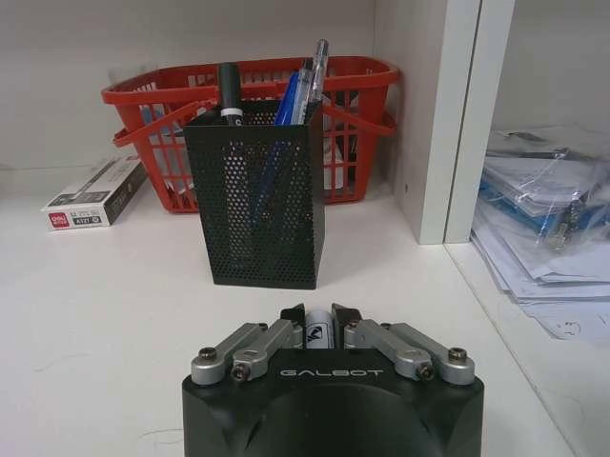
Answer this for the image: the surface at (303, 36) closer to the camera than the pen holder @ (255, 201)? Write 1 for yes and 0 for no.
0
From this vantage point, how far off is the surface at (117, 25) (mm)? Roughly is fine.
419
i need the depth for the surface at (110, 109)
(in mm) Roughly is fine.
466
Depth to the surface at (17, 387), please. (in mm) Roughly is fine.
194
